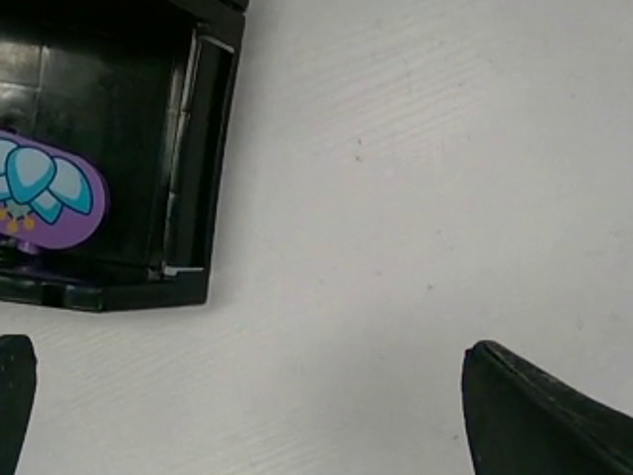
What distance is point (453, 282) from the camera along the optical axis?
351 millimetres

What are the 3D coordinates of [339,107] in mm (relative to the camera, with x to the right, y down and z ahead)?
(10, -58, 338)

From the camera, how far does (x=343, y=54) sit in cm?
33.7

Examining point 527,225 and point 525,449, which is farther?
point 527,225

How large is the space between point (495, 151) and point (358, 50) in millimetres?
78

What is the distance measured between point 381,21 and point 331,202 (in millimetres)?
84

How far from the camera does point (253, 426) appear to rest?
0.34 meters

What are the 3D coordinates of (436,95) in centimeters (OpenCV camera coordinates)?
(5.4, -6.4, 34.5)

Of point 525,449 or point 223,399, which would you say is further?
point 223,399

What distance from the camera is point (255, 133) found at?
13.10 inches

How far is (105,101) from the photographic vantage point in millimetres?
318

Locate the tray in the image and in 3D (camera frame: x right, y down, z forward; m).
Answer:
(211, 126), at (-0.042, -0.044, 0.294)

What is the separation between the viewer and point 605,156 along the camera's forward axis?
1.180ft

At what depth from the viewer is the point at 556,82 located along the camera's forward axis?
354 mm

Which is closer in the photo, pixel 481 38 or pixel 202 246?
pixel 202 246

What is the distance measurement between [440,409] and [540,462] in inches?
9.98

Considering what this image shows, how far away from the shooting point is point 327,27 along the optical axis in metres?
0.34

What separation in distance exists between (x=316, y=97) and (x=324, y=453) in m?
0.16
